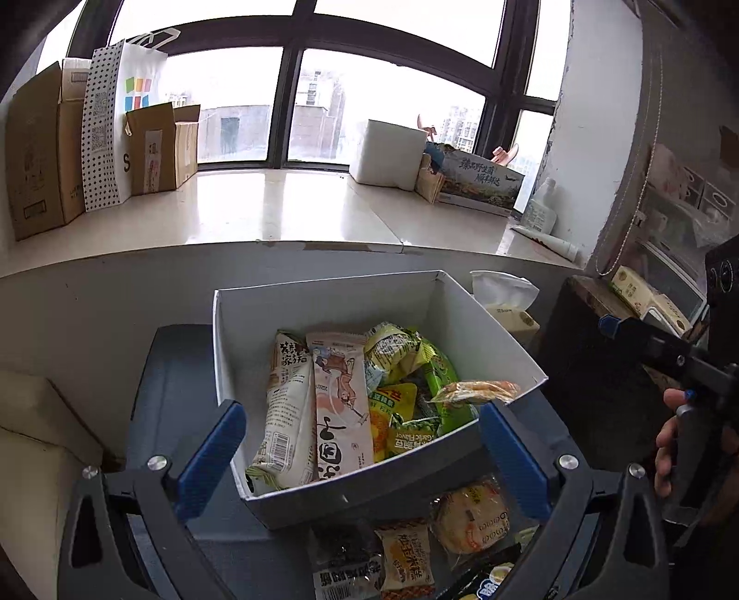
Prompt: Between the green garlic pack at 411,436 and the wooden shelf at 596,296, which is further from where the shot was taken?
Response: The wooden shelf

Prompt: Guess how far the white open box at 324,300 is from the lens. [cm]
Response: About 32.3 cm

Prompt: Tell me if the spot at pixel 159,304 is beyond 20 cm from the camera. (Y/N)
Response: Y

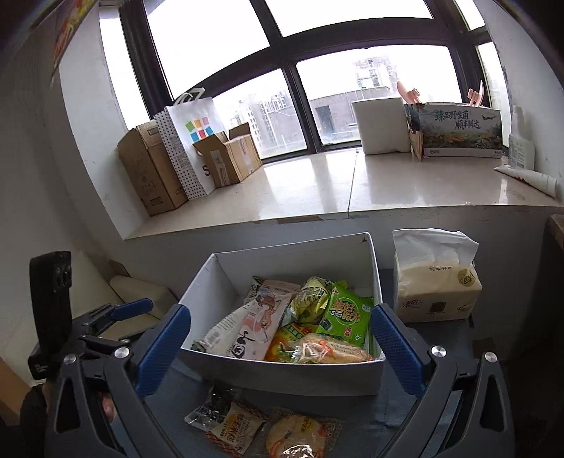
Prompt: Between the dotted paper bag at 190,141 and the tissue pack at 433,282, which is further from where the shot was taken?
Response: The dotted paper bag

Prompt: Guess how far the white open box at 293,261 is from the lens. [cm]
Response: About 37.0 cm

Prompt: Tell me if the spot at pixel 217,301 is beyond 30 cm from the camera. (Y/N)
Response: Y

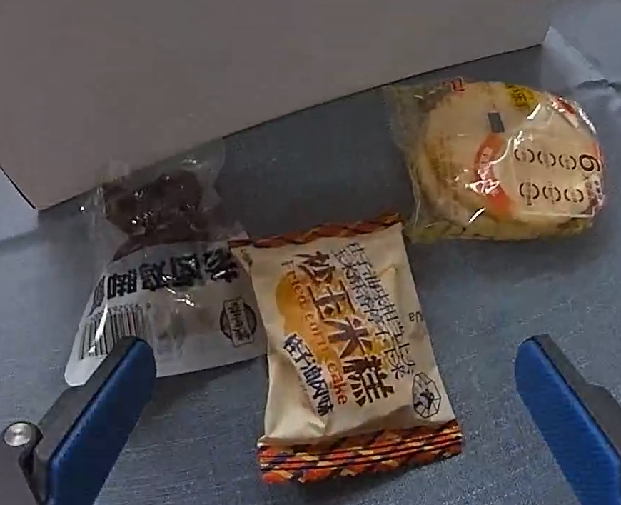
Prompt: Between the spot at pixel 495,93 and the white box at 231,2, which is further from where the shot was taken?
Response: The spot at pixel 495,93

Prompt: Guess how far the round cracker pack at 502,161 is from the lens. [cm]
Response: About 14.6 cm

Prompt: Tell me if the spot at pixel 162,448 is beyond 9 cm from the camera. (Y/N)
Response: Y

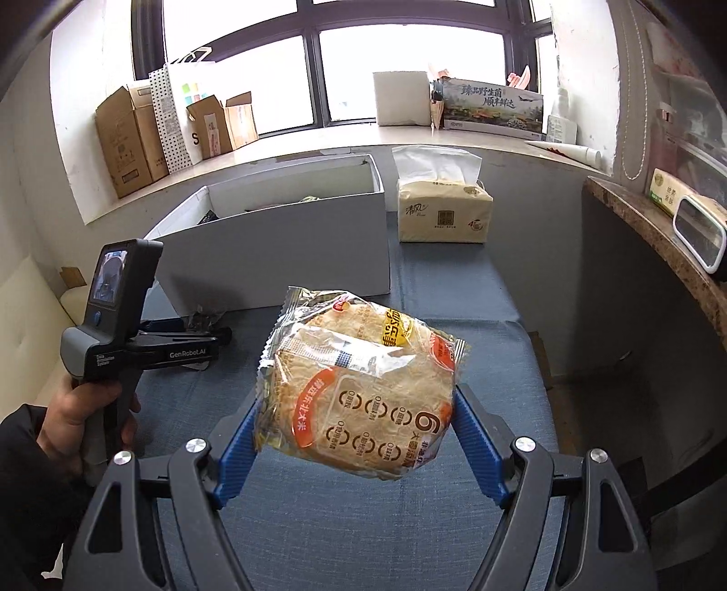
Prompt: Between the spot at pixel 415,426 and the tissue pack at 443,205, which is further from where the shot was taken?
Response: The tissue pack at 443,205

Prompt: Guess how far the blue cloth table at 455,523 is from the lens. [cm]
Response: About 14.1 cm

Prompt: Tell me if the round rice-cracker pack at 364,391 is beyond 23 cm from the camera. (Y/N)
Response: N

